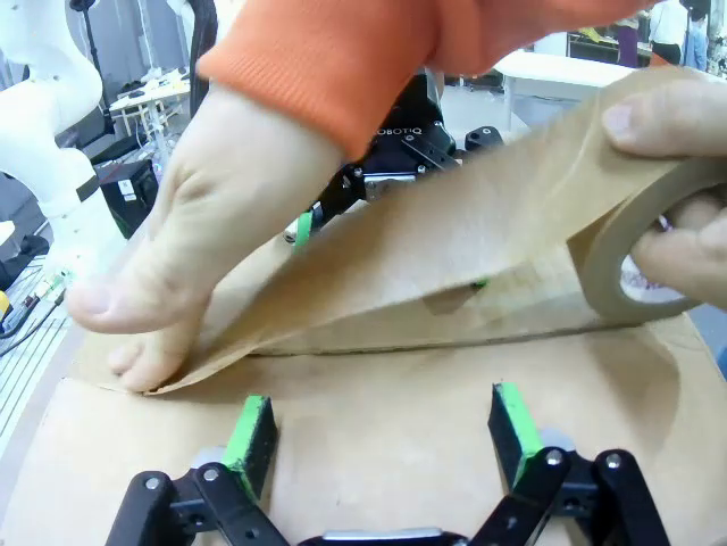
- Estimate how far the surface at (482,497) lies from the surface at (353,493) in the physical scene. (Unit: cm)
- About 7.6cm
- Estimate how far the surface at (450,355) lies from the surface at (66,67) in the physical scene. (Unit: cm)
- About 69.8cm
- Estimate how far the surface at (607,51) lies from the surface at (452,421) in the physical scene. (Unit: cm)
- About 619.0cm
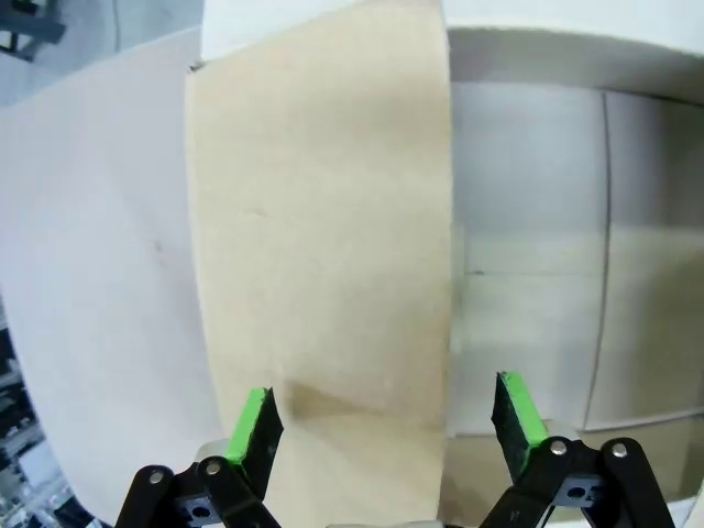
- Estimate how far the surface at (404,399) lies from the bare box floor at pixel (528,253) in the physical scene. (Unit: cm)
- About 15.6cm
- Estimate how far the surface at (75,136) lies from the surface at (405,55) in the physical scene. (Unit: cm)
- About 34.0cm
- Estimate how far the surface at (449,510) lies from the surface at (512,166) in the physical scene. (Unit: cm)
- About 21.1cm
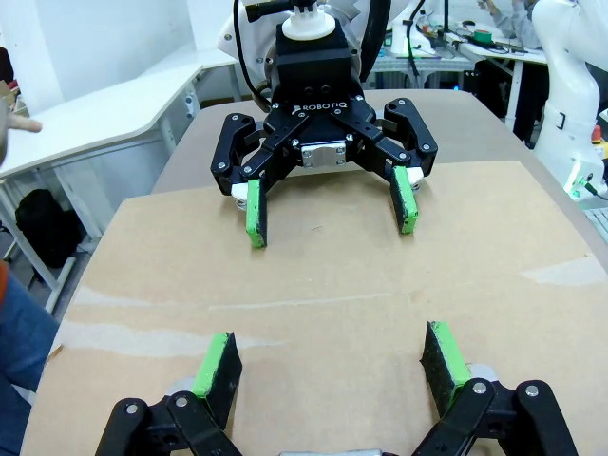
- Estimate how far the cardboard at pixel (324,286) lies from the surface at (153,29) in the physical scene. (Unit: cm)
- About 241.9cm
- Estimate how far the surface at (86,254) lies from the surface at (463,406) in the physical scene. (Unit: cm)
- About 215.0cm
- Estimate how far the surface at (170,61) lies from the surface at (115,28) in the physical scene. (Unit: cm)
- About 45.5cm
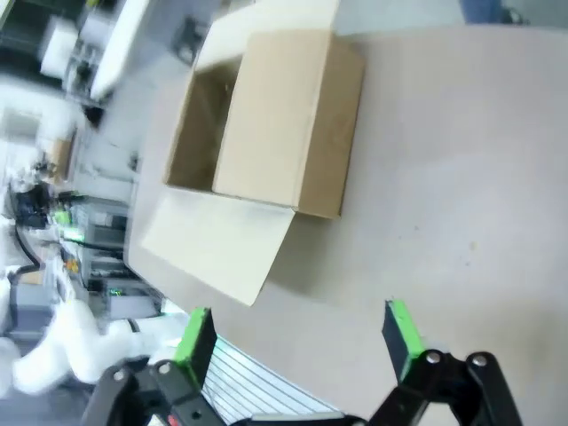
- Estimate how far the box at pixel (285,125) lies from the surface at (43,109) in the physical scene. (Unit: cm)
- About 553.3cm
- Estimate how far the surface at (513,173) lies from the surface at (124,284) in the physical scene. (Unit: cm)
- About 232.5cm
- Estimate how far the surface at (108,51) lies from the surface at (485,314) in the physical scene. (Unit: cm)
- About 224.5cm
